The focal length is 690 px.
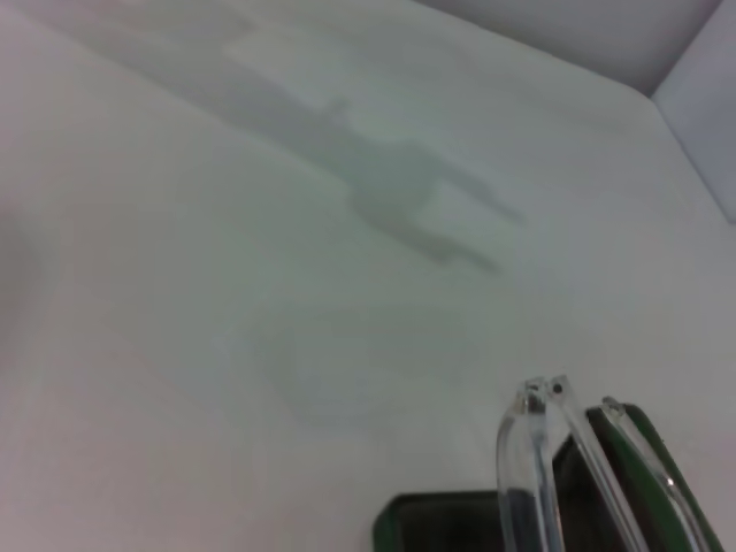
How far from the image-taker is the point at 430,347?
0.324 metres

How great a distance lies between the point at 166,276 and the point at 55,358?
0.192 ft

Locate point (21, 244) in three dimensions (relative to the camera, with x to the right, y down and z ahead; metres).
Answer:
(-0.137, -0.013, 0.272)

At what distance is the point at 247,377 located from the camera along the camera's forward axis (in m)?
0.272

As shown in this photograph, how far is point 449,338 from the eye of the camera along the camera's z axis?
33.4cm

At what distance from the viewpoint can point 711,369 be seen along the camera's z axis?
404 mm

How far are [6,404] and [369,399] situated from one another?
13.3 cm

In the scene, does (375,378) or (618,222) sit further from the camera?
(618,222)

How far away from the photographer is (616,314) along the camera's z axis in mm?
404

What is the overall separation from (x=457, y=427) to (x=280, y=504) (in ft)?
0.292

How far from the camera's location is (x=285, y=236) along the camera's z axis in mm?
337

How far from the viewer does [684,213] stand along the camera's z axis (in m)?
0.532

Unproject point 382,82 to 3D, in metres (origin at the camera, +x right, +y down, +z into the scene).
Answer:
(0.005, -0.136, 0.484)

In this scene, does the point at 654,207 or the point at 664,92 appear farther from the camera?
the point at 664,92

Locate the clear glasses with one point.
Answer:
(531, 461)

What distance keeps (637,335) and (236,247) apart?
0.232m

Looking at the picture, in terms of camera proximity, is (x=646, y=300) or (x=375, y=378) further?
(x=646, y=300)

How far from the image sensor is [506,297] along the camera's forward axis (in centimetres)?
37.4
